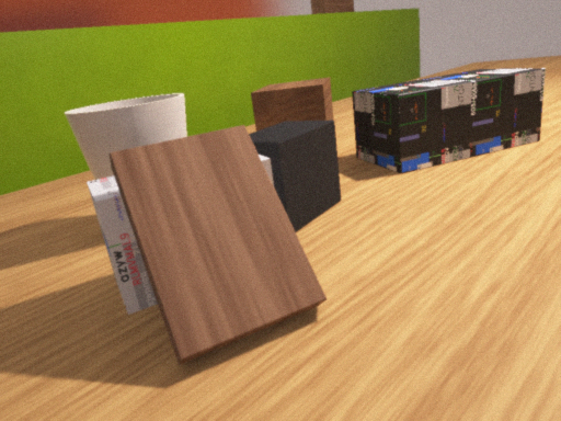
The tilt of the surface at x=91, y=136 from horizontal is 82°.
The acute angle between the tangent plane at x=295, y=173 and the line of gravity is 0°.
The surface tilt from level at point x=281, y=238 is 48°.
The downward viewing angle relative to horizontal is 20°.
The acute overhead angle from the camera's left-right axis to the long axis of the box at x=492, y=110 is 19°.
